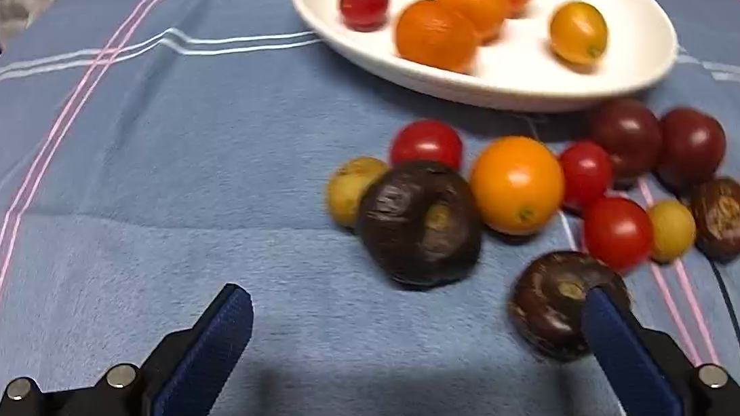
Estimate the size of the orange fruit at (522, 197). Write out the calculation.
Real size ≈ 3.7 cm
Endpoints: (501, 139), (535, 231)
Apparent size = √((535 − 501)² + (231 − 139)²) = 98 px
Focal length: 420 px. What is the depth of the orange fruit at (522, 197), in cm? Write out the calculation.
Depth = focal length × real size ÷ apparent size = 420 × 3.7 ÷ 98 = 15.9 cm
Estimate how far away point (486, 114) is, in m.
0.208
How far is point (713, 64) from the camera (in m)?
0.274
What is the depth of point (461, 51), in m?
0.196
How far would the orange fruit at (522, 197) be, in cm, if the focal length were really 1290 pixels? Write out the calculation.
Depth = focal length × real size ÷ apparent size = 1290 × 3.7 ÷ 98 = 48.7 cm
